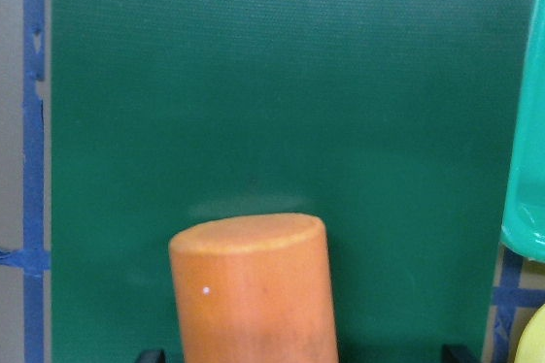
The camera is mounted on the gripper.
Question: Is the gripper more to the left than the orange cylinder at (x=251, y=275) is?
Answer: Nope

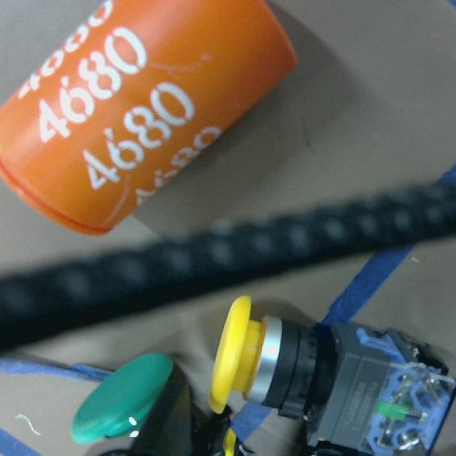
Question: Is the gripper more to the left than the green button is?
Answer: Nope

